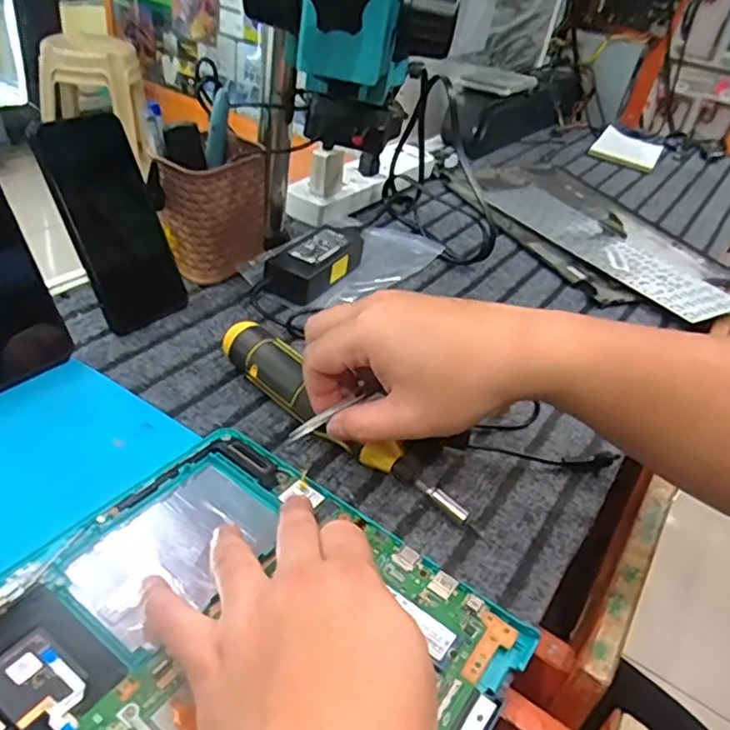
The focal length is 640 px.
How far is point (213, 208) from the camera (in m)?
0.531
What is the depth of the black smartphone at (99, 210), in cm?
49.4
